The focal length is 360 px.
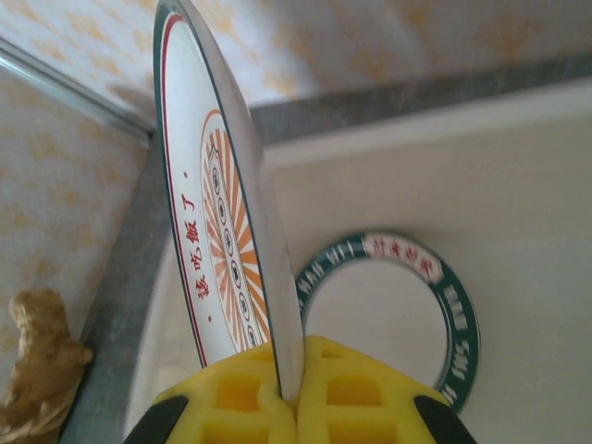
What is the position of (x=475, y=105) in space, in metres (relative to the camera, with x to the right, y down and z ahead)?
(0.180, -0.116, 0.368)

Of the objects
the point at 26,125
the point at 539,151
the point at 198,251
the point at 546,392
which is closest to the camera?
the point at 198,251

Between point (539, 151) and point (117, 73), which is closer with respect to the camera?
point (539, 151)

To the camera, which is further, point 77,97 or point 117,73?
point 77,97

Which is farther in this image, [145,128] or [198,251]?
[145,128]

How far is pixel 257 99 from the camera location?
0.57 meters

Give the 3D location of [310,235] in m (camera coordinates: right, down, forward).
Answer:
(0.012, 0.019, 0.410)

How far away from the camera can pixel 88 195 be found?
736 mm

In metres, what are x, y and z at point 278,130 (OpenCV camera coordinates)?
(-0.031, -0.129, 0.531)

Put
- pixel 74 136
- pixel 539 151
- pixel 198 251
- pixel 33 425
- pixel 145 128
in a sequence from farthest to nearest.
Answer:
1. pixel 145 128
2. pixel 74 136
3. pixel 33 425
4. pixel 539 151
5. pixel 198 251

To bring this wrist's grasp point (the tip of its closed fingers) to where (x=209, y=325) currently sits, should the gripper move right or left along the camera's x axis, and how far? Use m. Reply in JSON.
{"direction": "left", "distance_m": 0.050}

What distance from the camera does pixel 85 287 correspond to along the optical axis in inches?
29.19

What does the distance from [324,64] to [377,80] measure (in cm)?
6.9

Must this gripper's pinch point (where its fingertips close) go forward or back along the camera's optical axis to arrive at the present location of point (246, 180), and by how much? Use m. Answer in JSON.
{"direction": "back", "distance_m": 0.025}

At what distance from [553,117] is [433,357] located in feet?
0.78

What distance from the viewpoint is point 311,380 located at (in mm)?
69

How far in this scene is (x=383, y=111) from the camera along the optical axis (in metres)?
0.43

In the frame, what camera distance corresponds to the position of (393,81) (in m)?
0.44

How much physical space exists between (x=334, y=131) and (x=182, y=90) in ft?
1.11

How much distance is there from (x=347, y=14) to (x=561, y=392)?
1.232ft

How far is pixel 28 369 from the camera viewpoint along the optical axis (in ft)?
1.80

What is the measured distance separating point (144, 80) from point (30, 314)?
1.360 feet

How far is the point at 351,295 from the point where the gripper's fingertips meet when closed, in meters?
0.24

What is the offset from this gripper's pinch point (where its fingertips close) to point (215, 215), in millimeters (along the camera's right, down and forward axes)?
(-40, -37, 75)

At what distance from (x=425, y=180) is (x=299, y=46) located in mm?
217

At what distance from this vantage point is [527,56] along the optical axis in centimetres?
35.0

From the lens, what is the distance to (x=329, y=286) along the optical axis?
342 mm
